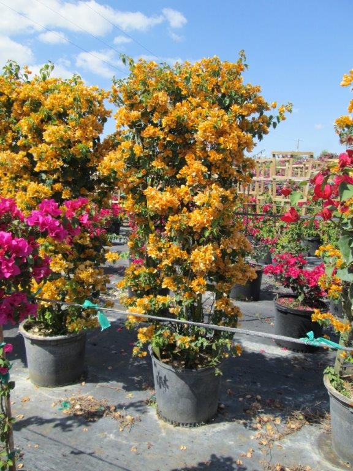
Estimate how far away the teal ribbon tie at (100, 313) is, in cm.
208.2
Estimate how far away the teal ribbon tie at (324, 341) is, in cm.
180.4
